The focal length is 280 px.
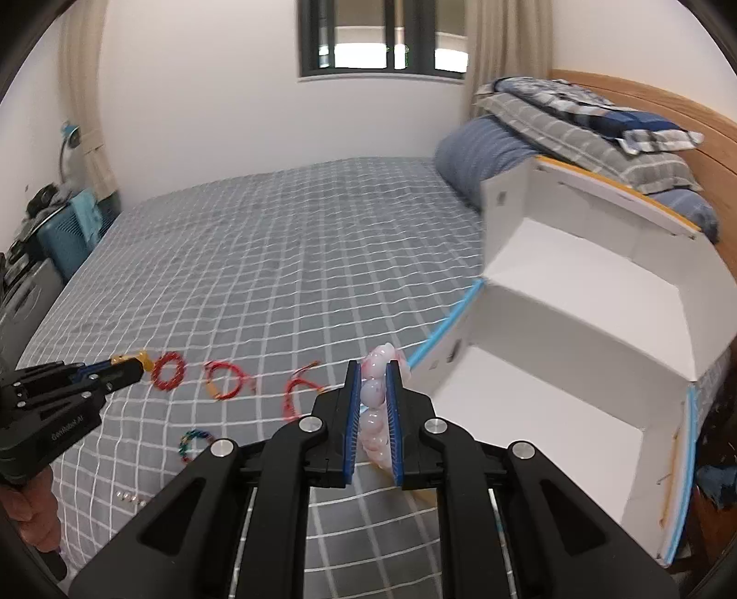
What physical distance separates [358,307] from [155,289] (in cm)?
51.0

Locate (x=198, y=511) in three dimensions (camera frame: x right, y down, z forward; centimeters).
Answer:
(-3.6, 4.5, 3.9)

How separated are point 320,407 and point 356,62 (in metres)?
1.328

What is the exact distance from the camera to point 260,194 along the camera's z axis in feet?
3.021

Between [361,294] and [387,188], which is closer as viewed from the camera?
[361,294]

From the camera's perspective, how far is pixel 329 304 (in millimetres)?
486

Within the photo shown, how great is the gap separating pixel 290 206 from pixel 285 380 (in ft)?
2.173

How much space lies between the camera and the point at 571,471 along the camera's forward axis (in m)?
0.224

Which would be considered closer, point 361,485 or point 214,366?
point 361,485

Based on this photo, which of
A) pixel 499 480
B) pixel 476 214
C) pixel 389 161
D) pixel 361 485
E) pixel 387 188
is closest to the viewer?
pixel 499 480

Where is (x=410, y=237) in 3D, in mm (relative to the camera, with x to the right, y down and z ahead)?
(104, -153, 687)

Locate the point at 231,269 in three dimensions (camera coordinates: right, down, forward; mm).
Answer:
(-317, -70, 600)

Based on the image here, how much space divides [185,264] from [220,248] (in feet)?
0.356

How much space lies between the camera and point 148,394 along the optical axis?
31.9 centimetres

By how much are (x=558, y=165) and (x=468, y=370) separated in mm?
360

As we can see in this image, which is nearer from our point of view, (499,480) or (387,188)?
(499,480)

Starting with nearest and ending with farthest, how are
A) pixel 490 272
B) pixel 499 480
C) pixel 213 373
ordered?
pixel 499 480, pixel 490 272, pixel 213 373

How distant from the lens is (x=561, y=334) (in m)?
0.280

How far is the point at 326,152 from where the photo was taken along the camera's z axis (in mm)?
1051

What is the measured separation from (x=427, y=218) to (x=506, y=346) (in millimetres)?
513

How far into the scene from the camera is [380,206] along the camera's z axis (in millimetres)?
849

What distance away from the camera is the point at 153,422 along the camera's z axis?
285 millimetres

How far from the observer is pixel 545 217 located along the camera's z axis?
1.355 feet
